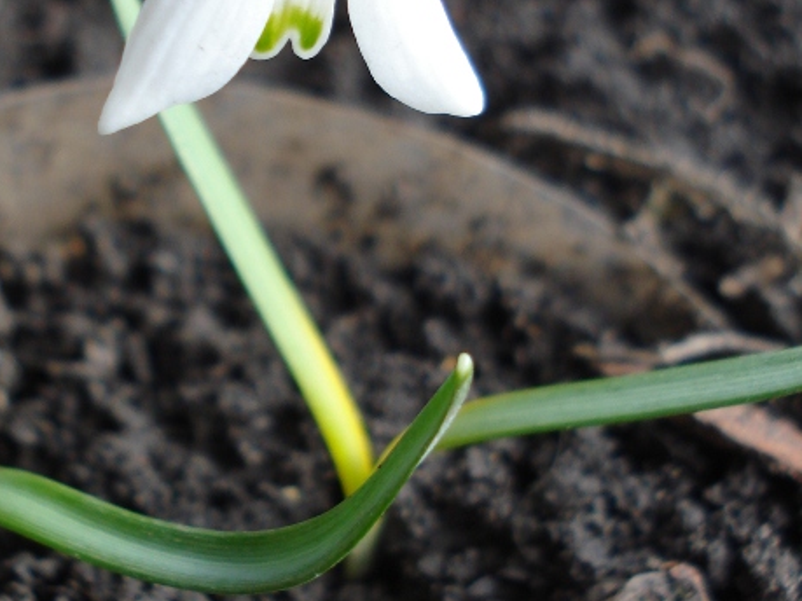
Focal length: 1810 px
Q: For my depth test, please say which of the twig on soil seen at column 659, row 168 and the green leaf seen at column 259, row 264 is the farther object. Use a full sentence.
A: Given the twig on soil seen at column 659, row 168 and the green leaf seen at column 259, row 264, the farther one from the lens is the twig on soil.
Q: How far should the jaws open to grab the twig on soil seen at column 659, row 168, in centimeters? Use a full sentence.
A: Edge to edge, the twig on soil seen at column 659, row 168 spans 0.4cm.
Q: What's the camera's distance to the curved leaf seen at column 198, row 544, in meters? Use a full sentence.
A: The curved leaf seen at column 198, row 544 lies at roughly 0.133m from the camera.
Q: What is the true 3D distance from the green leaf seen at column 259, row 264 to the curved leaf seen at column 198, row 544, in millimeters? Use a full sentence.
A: The distance from the green leaf seen at column 259, row 264 to the curved leaf seen at column 198, row 544 is 32mm.
